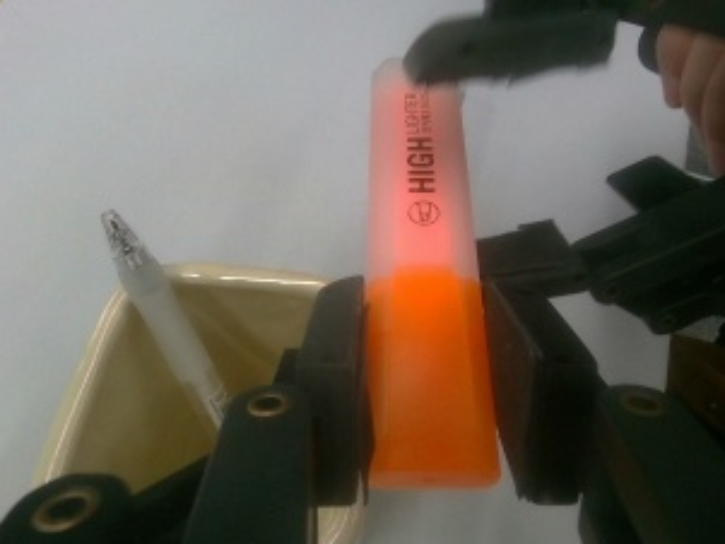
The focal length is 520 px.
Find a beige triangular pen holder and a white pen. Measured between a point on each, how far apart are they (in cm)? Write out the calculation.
Beige triangular pen holder: at (124, 398), depth ≈ 15.0 cm
White pen: at (167, 318), depth ≈ 15.0 cm
Gap across the image ≈ 2.6 cm
Depth gap = 15.0 − 15.0 = 0.0 cm
Straight-line distance = √(gap across the image² + depth gap²) = √(2.6² + 0.0²) = 2.6 cm
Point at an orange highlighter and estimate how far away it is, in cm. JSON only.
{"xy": [427, 326], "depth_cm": 8.8}
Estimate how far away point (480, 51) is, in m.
0.093
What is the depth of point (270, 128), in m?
0.334
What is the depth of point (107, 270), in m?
0.277
